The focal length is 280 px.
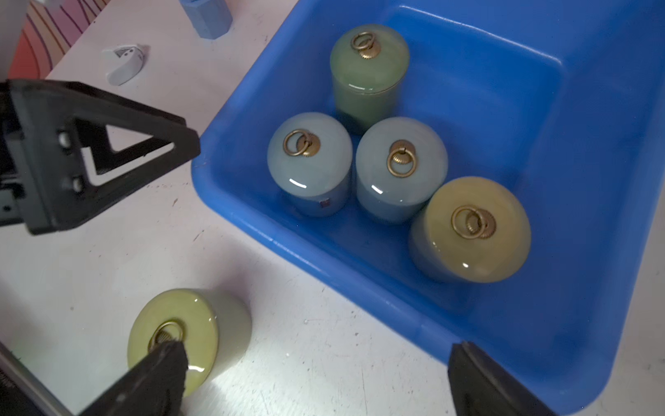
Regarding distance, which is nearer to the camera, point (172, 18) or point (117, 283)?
point (117, 283)

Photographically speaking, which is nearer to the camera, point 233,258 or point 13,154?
point 13,154

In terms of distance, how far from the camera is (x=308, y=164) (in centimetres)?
24.9

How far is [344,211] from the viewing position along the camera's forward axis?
1.085ft

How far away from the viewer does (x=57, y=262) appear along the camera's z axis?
342mm

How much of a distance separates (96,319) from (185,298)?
0.618 ft

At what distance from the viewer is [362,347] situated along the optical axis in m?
0.294

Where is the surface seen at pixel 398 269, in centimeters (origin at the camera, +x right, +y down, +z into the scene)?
(7.1, 6.3, 30.9)

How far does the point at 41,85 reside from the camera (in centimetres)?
12.4

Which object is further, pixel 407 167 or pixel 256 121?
pixel 256 121

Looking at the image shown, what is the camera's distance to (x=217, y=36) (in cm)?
41.8

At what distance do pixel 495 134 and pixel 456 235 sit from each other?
0.187m

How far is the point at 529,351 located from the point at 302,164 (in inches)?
8.40

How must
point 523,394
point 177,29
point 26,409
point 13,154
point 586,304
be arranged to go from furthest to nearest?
point 177,29 > point 26,409 > point 586,304 > point 13,154 > point 523,394

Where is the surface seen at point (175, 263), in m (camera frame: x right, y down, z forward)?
(-0.191, 0.062, 0.331)

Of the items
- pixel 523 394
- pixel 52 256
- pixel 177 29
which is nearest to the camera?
pixel 523 394

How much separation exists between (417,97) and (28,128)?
0.366 m

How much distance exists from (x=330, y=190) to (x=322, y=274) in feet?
0.264

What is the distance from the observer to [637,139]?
20.4 cm

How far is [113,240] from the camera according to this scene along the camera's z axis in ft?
1.129

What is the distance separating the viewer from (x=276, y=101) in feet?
0.924

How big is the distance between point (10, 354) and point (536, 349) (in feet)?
1.773

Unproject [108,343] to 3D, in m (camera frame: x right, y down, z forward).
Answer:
(-0.257, 0.144, 0.312)
